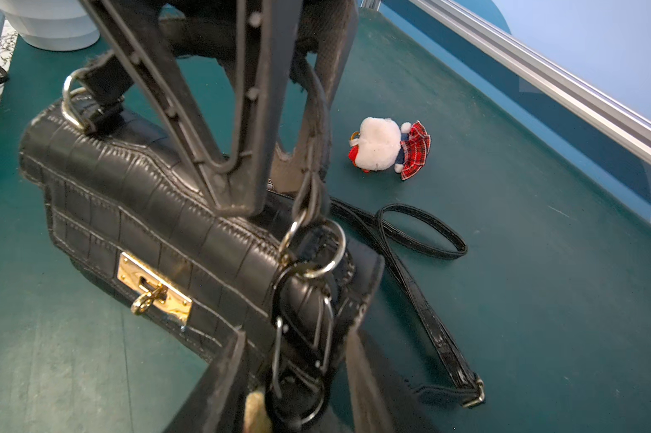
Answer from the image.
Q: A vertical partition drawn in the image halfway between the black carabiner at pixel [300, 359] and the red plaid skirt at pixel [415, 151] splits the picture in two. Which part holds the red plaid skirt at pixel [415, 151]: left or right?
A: right
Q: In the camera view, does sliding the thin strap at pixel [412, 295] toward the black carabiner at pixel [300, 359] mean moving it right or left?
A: left
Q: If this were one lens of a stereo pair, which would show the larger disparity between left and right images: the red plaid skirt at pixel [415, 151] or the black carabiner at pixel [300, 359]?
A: the black carabiner
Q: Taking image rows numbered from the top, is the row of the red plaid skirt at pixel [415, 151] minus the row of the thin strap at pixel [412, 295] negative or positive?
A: negative
